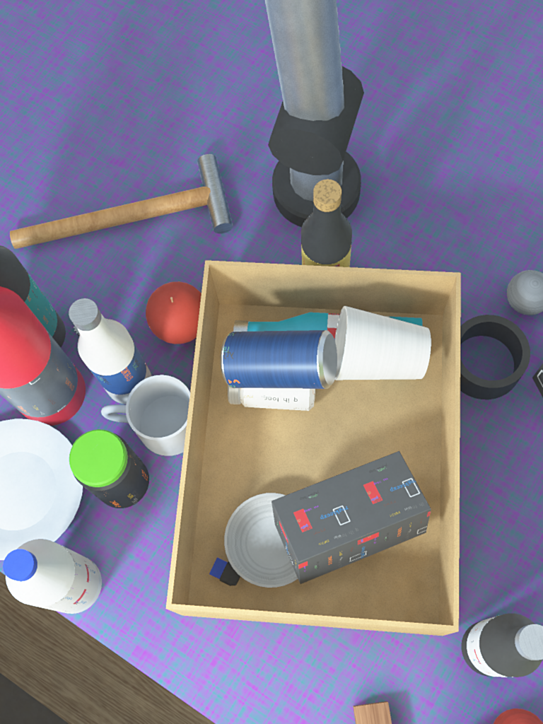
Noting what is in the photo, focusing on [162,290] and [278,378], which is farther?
[162,290]

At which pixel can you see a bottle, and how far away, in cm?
[327,229], 97.7 cm

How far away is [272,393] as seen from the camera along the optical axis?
41.00 inches

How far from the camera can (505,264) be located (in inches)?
45.04

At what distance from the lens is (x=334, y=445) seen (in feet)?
3.513

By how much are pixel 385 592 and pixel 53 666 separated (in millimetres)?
943

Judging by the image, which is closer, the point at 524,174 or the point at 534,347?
the point at 534,347

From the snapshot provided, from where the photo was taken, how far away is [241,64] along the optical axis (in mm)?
1271

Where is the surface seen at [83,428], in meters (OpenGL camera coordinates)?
(-0.238, -0.084, -1.097)

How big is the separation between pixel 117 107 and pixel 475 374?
634 mm

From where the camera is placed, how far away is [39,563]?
2.833 feet

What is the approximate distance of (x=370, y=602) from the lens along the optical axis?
100.7 centimetres

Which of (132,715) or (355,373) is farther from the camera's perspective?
(132,715)

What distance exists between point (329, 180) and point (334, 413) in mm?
300

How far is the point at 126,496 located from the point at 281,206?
0.433 meters

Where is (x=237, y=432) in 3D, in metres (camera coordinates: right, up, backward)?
(-0.042, -0.088, -1.083)

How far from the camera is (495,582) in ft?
3.314

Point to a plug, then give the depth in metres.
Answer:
(225, 572), 1.014 metres

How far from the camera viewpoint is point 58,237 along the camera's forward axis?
1.174 metres
